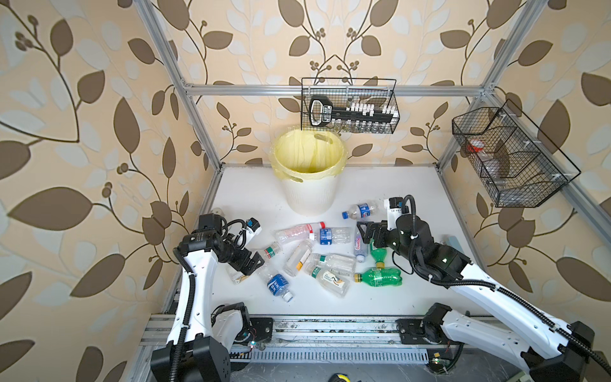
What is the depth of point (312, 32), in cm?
79.4
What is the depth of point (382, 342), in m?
0.740
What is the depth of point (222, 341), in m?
0.504
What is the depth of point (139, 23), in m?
0.745
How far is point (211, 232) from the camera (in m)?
0.547
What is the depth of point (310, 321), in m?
0.781
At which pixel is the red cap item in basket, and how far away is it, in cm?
(476, 145), 81.7 cm
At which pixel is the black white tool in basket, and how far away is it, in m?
(323, 113), 0.854 m
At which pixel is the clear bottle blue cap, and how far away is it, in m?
(366, 209), 0.992 m
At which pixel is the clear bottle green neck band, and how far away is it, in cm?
(342, 265), 87.7 cm
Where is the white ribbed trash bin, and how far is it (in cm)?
(315, 196), 92.4 cm
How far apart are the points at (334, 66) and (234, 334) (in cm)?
91.8
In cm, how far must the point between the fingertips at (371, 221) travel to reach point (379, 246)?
11.0
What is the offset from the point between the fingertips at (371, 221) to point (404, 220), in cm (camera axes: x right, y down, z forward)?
3.6, -2.9, -18.6
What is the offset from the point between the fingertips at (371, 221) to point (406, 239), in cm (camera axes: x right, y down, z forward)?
3.1, 1.1, -21.0
